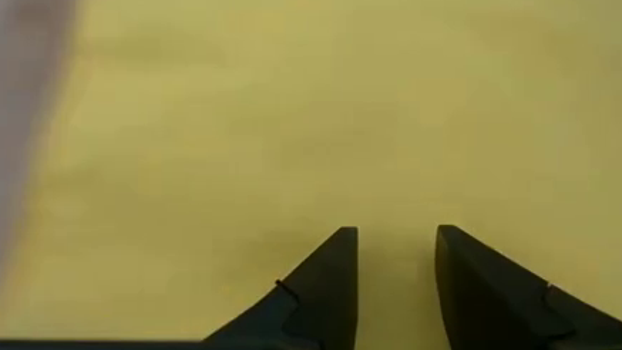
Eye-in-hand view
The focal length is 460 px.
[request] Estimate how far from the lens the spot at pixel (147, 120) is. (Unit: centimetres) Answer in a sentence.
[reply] Along the camera's viewing axis, the spot at pixel (147, 120) is 14.2 centimetres out.
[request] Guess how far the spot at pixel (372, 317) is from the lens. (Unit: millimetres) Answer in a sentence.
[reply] The z-distance from the camera to the spot at pixel (372, 317) is 109 millimetres.
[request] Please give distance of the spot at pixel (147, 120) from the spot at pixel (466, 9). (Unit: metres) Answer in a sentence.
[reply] The spot at pixel (147, 120) and the spot at pixel (466, 9) sit about 0.117 metres from each other.
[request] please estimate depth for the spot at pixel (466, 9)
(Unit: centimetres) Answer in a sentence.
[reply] The distance from the camera to the spot at pixel (466, 9) is 16.4 centimetres.
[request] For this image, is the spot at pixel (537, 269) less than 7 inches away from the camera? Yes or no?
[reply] Yes
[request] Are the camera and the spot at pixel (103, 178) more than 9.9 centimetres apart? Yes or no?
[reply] Yes
